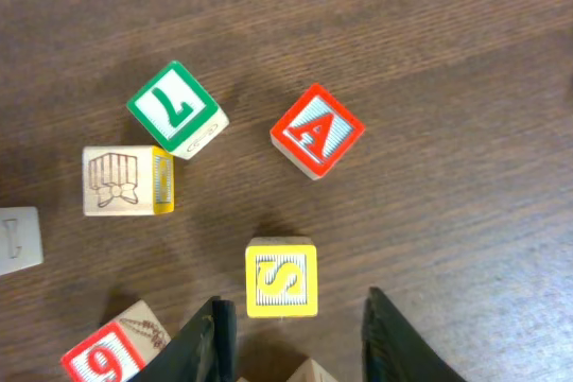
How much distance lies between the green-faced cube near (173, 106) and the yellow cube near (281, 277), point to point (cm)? 9 cm
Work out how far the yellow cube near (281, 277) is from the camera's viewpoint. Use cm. 15 cm
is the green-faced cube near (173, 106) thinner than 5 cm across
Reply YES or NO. YES
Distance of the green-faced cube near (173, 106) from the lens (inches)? 6 in
